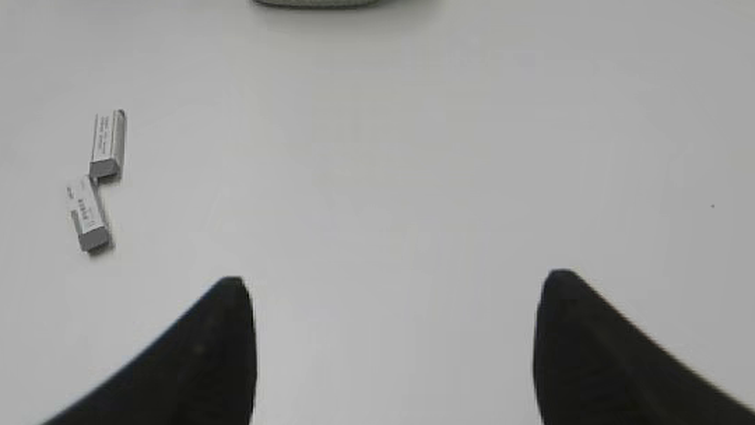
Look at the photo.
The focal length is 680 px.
If one arm comes in from the left edge of the photo and another from the right, which arm is nearer to the eraser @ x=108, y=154, right or left? -> left
If the eraser were moved across to the opposite side of the gripper, which way would it go in the image, right or left? -> right
